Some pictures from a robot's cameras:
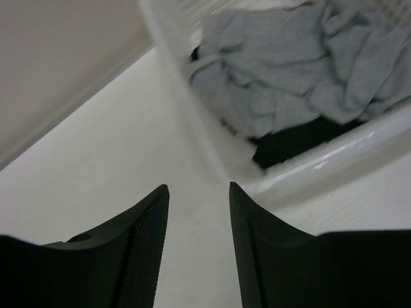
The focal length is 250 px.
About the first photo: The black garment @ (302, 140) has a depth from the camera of 12.3 in.
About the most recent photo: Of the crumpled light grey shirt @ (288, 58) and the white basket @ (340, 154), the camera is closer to the white basket.
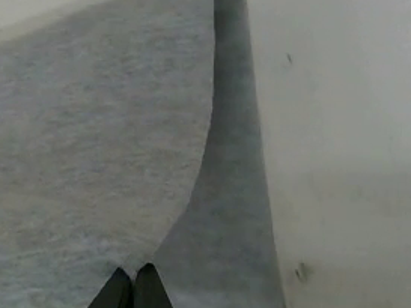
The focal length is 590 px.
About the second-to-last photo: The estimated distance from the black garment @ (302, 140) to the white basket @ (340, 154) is 3.2 in.
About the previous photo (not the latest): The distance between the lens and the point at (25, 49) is 15.3 in.
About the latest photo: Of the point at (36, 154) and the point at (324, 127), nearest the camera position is the point at (324, 127).
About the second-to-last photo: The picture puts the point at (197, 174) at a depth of 15.1 in.
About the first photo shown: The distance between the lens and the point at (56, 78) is 18.0 in.
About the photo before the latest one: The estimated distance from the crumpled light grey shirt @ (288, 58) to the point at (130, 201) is 12.6 in.
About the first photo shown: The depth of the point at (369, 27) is 12.6 in.
